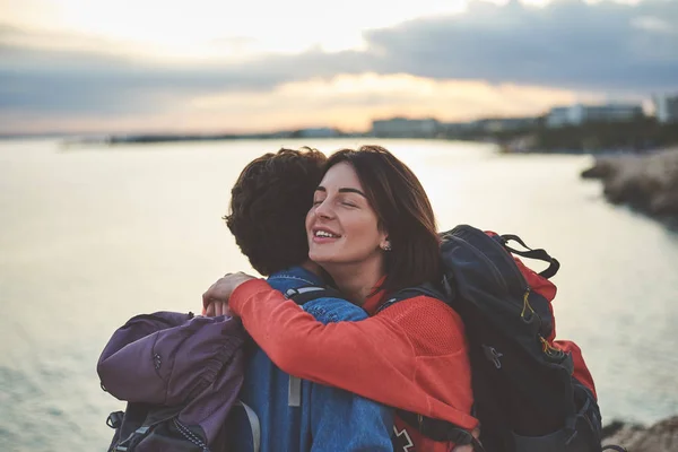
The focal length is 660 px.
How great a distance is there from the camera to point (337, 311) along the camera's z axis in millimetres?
2078

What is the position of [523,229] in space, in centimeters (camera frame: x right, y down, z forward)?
(570, 12, 2042)

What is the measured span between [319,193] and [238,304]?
1.67 feet

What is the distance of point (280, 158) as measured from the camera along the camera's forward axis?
2482 mm

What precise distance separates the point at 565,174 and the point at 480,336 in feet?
159

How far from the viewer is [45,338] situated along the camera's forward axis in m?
9.77

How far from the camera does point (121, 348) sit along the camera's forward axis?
7.06 ft

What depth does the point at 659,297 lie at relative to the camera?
10875 millimetres

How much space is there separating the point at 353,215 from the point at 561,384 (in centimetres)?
94

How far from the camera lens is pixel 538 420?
7.70ft

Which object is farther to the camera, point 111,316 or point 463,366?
point 111,316

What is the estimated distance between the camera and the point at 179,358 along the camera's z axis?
202cm

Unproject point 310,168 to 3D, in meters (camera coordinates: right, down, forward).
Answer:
(-0.11, -0.22, 2.53)

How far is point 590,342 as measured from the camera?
874cm

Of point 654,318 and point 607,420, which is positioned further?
point 654,318

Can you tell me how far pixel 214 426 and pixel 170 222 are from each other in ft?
77.4

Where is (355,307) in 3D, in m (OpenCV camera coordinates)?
(0.05, 0.26, 2.11)

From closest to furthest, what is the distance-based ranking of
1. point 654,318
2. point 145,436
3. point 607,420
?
point 145,436 < point 607,420 < point 654,318

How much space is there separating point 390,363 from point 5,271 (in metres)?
15.5

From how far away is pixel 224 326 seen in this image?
2.18 meters

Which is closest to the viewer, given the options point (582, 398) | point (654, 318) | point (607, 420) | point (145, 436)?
point (145, 436)

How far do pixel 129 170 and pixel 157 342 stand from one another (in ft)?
233
